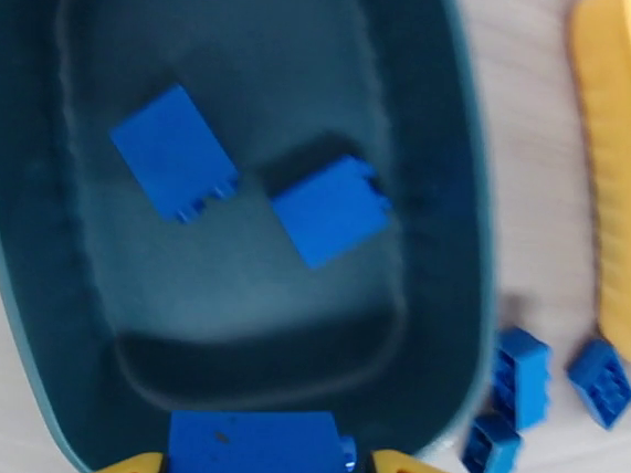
(1) right or left: where does the yellow bin at pixel [622, 132] have to go to get to the blue lego at pixel [168, 146]? Format: JSON
Solution: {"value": "left"}
(2) Does the blue lego at pixel [168, 146] have a width below 1.5 cm? Format: JSON
Solution: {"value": false}
(3) Horizontal direction for moving the blue lego at pixel [168, 146] to the small blue brick at pixel [598, 377]? (left/right)
Format: JSON
Solution: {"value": "right"}
(4) As seen in the frame, should the small blue brick at pixel [598, 377] be carried up or down to reach the blue lego at pixel [168, 146]? Format: JSON
Solution: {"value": "up"}
(5) For moving the small blue brick at pixel [598, 377] to the yellow bin at pixel [622, 132], state the direction in the image: up or down. Format: JSON
Solution: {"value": "up"}
